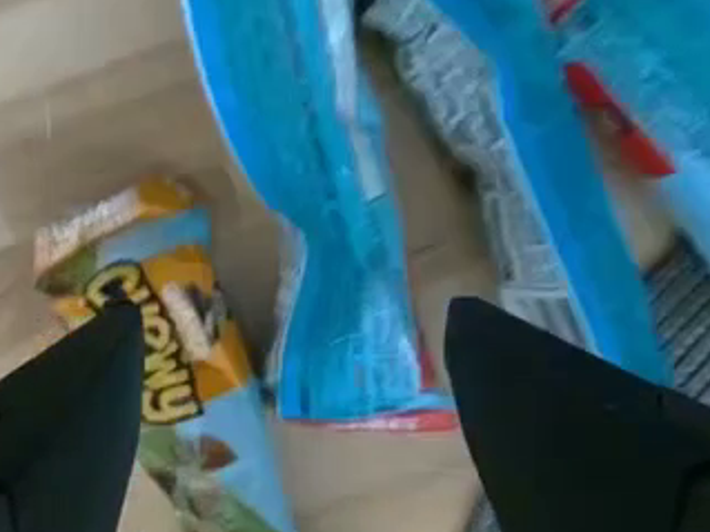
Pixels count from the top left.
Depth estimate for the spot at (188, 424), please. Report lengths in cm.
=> 14.1 cm
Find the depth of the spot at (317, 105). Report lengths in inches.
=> 5.0 in
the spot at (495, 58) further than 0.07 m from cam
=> yes
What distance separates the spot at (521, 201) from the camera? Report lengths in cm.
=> 14.4 cm
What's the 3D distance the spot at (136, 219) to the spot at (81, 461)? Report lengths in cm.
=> 6.9 cm
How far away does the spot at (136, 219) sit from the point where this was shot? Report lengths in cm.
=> 13.4 cm
